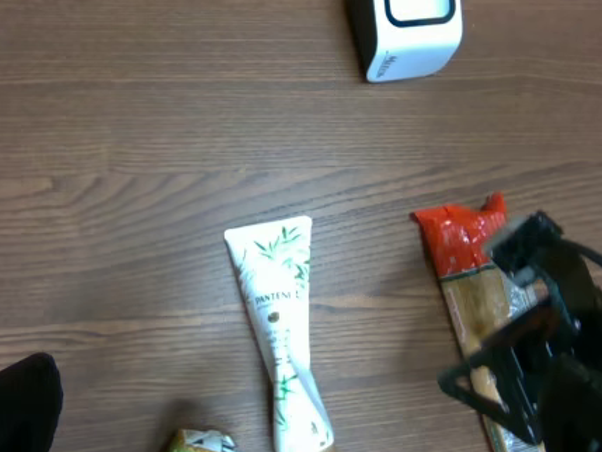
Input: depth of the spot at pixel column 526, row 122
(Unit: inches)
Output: 20 in
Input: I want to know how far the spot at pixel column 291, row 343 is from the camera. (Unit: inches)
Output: 14 in
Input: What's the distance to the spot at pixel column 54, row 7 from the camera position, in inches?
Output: 16 in
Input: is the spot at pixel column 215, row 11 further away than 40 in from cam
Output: nope
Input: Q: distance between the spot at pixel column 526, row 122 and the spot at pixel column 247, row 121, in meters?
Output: 0.31 m
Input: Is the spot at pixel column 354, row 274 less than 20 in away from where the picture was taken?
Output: yep
